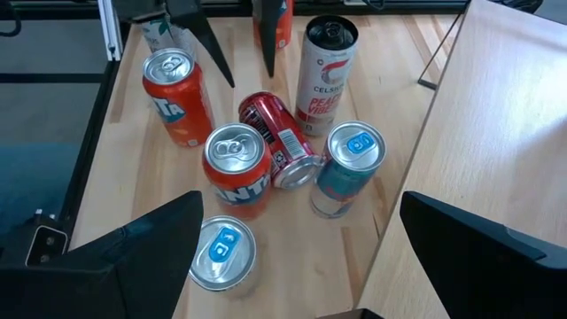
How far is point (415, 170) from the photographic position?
0.229 metres

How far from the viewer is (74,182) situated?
0.366 m

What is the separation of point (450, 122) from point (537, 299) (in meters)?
0.227

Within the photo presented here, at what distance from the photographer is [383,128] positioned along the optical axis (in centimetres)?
42.8

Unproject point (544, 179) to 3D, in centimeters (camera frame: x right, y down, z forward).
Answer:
(21.1, 1.8, 22.9)

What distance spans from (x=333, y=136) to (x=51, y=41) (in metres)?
2.158

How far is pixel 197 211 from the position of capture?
100mm

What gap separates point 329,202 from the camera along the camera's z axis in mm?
311

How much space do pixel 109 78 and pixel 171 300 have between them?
0.475m

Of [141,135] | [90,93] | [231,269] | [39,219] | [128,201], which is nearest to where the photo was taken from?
[231,269]

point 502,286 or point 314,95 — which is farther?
point 314,95

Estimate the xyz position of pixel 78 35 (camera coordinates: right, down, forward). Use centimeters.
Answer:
(-125.3, -75.0, 175.2)

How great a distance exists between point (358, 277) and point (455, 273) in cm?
26.7

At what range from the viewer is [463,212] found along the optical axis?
0.086 m

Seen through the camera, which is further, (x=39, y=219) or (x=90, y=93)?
(x=90, y=93)

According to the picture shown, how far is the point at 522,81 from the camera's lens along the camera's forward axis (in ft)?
0.929

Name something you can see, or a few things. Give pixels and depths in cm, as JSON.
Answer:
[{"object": "tall white can", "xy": [325, 69], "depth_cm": 30.1}]

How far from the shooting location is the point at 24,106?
146.9cm
